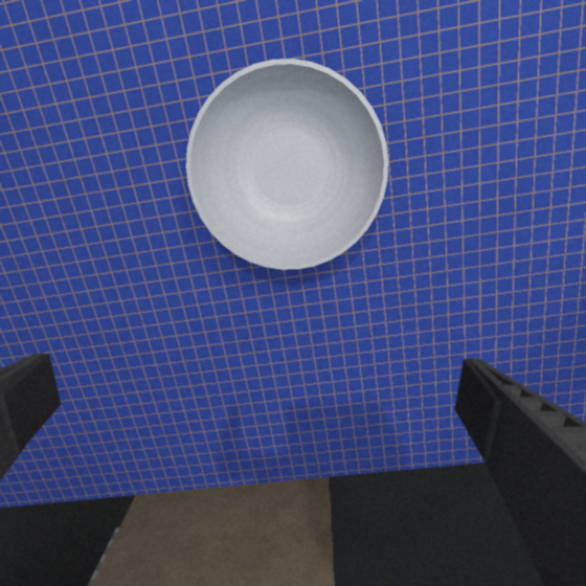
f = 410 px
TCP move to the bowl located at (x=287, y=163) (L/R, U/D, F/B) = Right 0.1 in; up 1.5 in; forward 10.4 in
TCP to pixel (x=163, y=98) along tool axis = 10.7 in
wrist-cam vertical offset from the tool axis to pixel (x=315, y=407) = Down 8.1 in
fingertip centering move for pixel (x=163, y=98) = Left 3.8 in; up 3.5 in
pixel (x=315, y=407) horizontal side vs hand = Right
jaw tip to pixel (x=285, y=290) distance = 11.0 in
